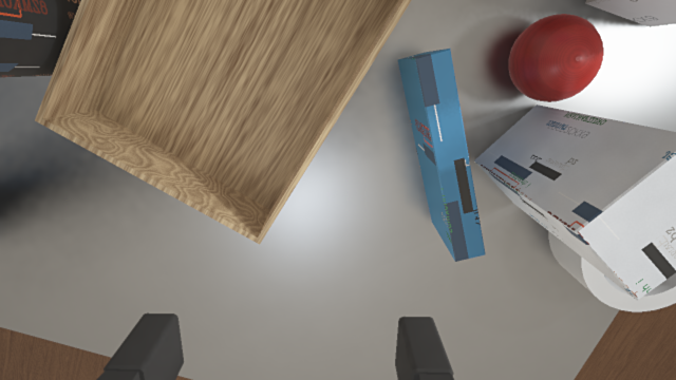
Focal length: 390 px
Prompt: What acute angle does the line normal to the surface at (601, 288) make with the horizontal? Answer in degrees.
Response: 90°

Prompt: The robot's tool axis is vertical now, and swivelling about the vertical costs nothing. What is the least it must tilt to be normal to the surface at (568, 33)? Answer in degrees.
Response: 35°

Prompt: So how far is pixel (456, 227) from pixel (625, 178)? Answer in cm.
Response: 10 centimeters

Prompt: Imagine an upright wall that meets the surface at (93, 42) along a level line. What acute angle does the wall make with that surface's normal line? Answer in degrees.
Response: 90°

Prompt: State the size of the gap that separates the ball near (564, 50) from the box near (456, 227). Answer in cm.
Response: 5 centimeters

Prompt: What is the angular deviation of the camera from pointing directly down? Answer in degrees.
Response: 18°

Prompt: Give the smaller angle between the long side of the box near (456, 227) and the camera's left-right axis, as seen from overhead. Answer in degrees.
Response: 75°

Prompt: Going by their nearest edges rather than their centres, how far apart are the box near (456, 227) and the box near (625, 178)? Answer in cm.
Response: 2 centimeters

